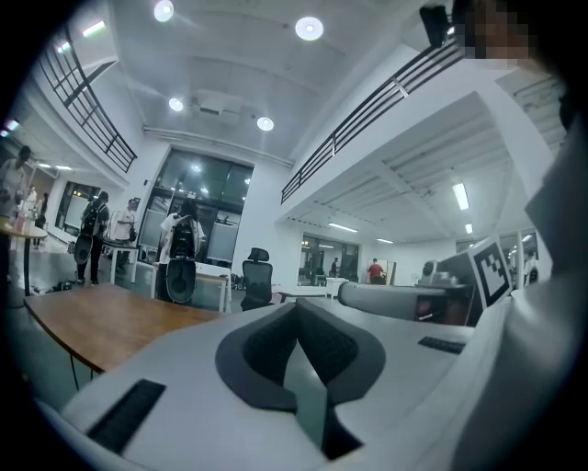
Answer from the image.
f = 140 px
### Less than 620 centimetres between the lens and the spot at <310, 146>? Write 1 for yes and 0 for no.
1

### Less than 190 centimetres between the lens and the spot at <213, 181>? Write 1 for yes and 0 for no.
0

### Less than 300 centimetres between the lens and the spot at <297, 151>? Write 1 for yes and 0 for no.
0

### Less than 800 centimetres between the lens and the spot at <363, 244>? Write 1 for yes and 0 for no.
1

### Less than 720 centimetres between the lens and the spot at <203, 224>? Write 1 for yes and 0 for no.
1

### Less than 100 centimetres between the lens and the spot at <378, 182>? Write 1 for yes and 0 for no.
0

